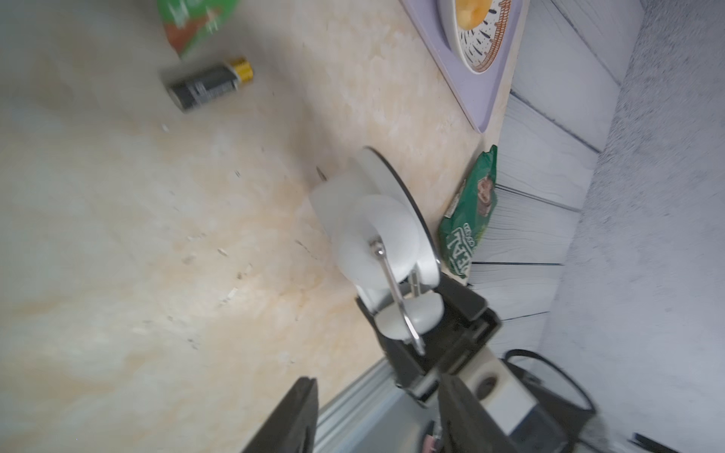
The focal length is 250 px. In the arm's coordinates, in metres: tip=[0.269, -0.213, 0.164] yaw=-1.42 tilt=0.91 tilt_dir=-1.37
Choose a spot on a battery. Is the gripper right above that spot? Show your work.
Battery: at (208, 84)
Going straight down, the gripper lands at: (202, 258)
Gap right in the picture ~ 0.025 m
Gap up in the picture ~ 0.101 m
Picture right, in the arm's axes = (cos(yaw), sin(yaw)) = (cos(-1.42), sin(-1.42)) = (0.150, -0.989)
Picture up, in the arm's axes = (-sin(yaw), cos(yaw)) = (0.989, 0.150)
Move = gap right * picture right + gap up * picture up = 0.025 * (0.150, -0.989) + 0.101 * (0.989, 0.150) = (0.104, -0.010) m
New position = tip + move = (0.269, -0.213) + (0.104, -0.010) = (0.373, -0.223) m
Distance to move = sqrt(0.104**2 + (-0.010)**2) = 0.104 m
Lined up (within 0.02 m)? 0.104 >= 0.02, so no
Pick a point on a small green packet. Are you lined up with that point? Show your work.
Small green packet: at (192, 23)
Going straight down, the gripper lands at: (202, 258)
Gap right in the picture ~ 0.012 m (measured parallel to the ground, though from here the point appears left of the landing spot)
Gap up in the picture ~ 0.122 m
Picture right, in the arm's axes = (cos(yaw), sin(yaw)) = (cos(-1.42), sin(-1.42)) = (0.150, -0.989)
Picture up, in the arm's axes = (-sin(yaw), cos(yaw)) = (0.989, 0.150)
Move = gap right * picture right + gap up * picture up = 0.012 * (0.150, -0.989) + 0.122 * (0.989, 0.150) = (0.122, 0.006) m
New position = tip + move = (0.269, -0.213) + (0.122, 0.006) = (0.391, -0.207) m
Distance to move = sqrt(0.122**2 + 0.006**2) = 0.122 m
Lined up (within 0.02 m)? 0.122 >= 0.02, so no
